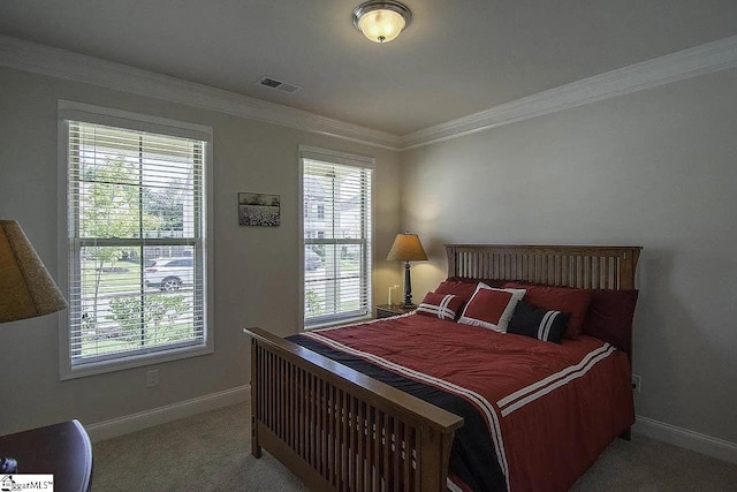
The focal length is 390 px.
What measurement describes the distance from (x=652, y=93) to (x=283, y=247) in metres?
3.11

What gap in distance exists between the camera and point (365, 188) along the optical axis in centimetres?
436

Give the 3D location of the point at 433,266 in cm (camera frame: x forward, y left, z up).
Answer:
(427, -71, -23)

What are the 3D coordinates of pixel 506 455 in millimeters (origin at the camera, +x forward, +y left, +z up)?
(1617, -568, -866)

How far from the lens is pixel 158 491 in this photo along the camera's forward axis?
2.16 metres

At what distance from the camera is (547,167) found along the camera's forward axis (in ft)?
10.9

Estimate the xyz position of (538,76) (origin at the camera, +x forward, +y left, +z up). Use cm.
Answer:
(290, -126, 125)

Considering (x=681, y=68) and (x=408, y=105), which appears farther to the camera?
(x=408, y=105)

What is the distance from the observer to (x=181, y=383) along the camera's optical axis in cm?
307

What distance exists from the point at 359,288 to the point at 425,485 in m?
2.97

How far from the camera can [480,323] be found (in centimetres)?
292

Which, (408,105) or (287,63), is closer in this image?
(287,63)

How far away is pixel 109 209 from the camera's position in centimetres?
277

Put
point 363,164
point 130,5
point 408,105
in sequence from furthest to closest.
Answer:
point 363,164 → point 408,105 → point 130,5

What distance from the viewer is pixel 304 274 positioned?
381cm

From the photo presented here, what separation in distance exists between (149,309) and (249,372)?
3.38 feet

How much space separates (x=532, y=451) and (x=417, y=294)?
9.01 ft

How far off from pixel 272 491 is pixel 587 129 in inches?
130

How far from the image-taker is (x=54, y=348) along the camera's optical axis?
2557 mm

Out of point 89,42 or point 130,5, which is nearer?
point 130,5

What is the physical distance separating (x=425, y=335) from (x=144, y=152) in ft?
8.03

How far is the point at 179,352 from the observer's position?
3047 millimetres

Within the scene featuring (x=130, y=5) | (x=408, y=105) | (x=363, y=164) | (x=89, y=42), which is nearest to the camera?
(x=130, y=5)
